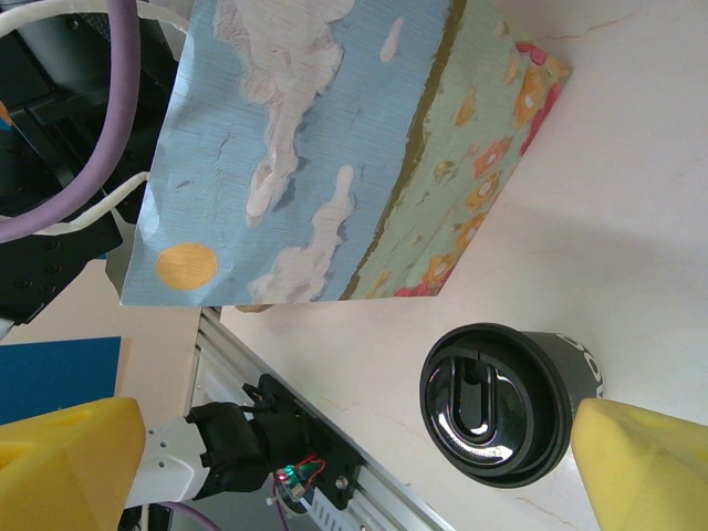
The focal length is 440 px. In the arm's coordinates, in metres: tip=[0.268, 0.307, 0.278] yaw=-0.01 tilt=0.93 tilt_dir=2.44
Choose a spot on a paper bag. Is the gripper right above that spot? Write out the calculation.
Paper bag: at (332, 143)
Spot straight below the gripper: (651, 339)
Offset right in the picture ~ -0.096 m
Offset up in the picture ~ 0.104 m
Picture right, in the arm's axes = (cos(yaw), sin(yaw)) = (cos(-0.01), sin(-0.01)) = (1.000, -0.010)
Picture up, in the arm's axes = (-sin(yaw), cos(yaw)) = (0.010, 1.000)
Move = offset right * picture right + offset up * picture up = -0.096 * (1.000, -0.010) + 0.104 * (0.010, 1.000) = (-0.095, 0.105) m
Goal = tip + move = (0.268, 0.307) + (-0.095, 0.105) = (0.173, 0.412) m
Distance to move = sqrt((-0.095)**2 + 0.105**2) = 0.142 m
Lined up (within 0.02 m)? 0.142 >= 0.02, so no
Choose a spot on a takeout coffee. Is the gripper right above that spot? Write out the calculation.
Takeout coffee: at (503, 404)
Spot straight below the gripper: (651, 339)
Offset right in the picture ~ -0.040 m
Offset up in the picture ~ -0.028 m
Picture right, in the arm's axes = (cos(yaw), sin(yaw)) = (cos(-0.01), sin(-0.01)) = (1.000, -0.010)
Picture up, in the arm's axes = (-sin(yaw), cos(yaw)) = (0.010, 1.000)
Move = offset right * picture right + offset up * picture up = -0.040 * (1.000, -0.010) + (-0.028) * (0.010, 1.000) = (-0.040, -0.028) m
Goal = tip + move = (0.268, 0.307) + (-0.040, -0.028) = (0.228, 0.279) m
Distance to move = sqrt((-0.040)**2 + (-0.028)**2) = 0.049 m
Lined up (within 0.02 m)? 0.049 >= 0.02, so no
